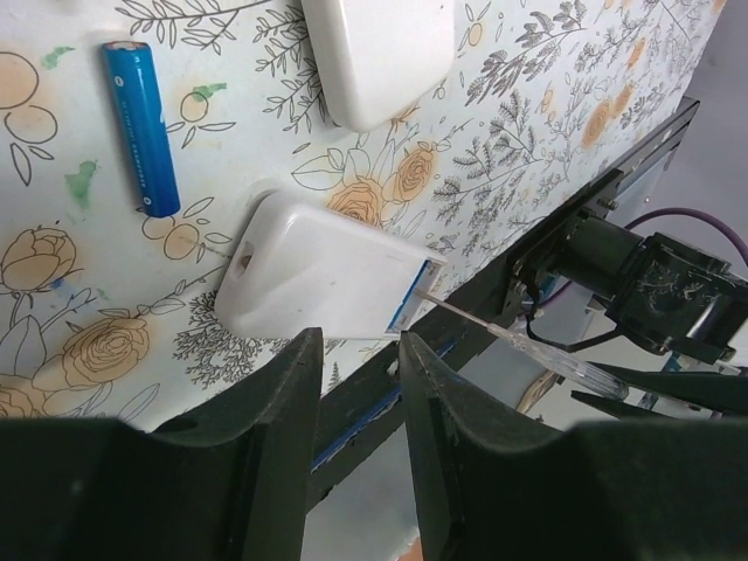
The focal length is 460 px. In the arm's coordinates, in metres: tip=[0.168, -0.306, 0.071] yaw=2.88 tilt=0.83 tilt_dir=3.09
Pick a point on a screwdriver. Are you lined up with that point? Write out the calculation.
Screwdriver: at (552, 357)
Spot straight below the gripper: (291, 290)
Error right in the picture ~ 0.115 m
Error up in the picture ~ -0.081 m
Picture right, in the arm's axes = (cos(yaw), sin(yaw)) = (cos(2.88), sin(2.88)) = (-0.966, 0.259)
Picture up, in the arm's axes = (-sin(yaw), cos(yaw)) = (-0.259, -0.966)
Move = error right * picture right + error up * picture up = 0.115 * (-0.966, 0.259) + (-0.081) * (-0.259, -0.966) = (-0.090, 0.108) m
New position = tip + move = (0.168, -0.306) + (-0.090, 0.108) = (0.078, -0.198) m
Length of the move = sqrt((-0.090)**2 + 0.108**2) = 0.141 m
Lined up (within 0.02 m)? 0.141 >= 0.02, so no
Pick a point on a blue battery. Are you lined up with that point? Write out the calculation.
Blue battery: at (131, 67)
Spot straight below the gripper: (291, 290)
Error right in the picture ~ -0.029 m
Error up in the picture ~ 0.081 m
Picture right, in the arm's axes = (cos(yaw), sin(yaw)) = (cos(2.88), sin(2.88)) = (-0.966, 0.259)
Picture up, in the arm's axes = (-sin(yaw), cos(yaw)) = (-0.259, -0.966)
Move = error right * picture right + error up * picture up = -0.029 * (-0.966, 0.259) + 0.081 * (-0.259, -0.966) = (0.007, -0.086) m
New position = tip + move = (0.168, -0.306) + (0.007, -0.086) = (0.175, -0.392) m
Length of the move = sqrt(0.007**2 + (-0.086)**2) = 0.086 m
Lined up (within 0.02 m)? 0.086 >= 0.02, so no
